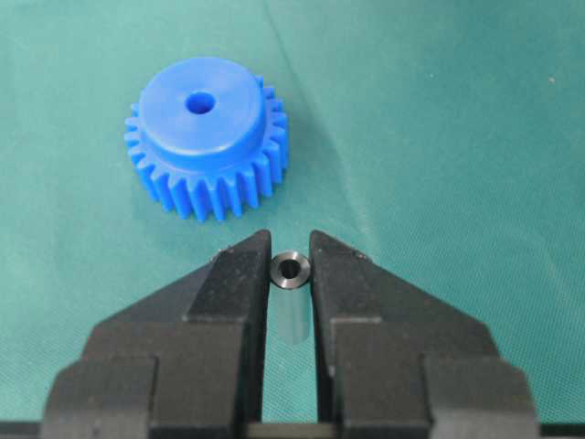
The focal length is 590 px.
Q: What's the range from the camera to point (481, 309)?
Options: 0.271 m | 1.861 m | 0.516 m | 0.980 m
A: 0.271 m
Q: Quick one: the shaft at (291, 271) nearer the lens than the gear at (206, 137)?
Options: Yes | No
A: Yes
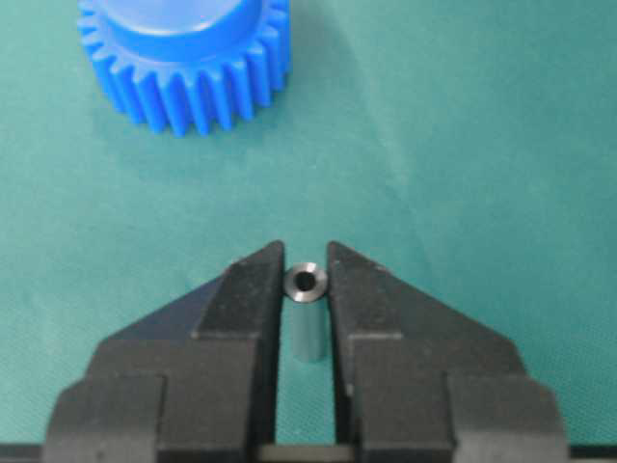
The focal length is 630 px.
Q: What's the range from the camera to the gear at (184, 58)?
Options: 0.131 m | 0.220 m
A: 0.220 m
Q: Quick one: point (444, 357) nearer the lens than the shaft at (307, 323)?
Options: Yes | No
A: Yes
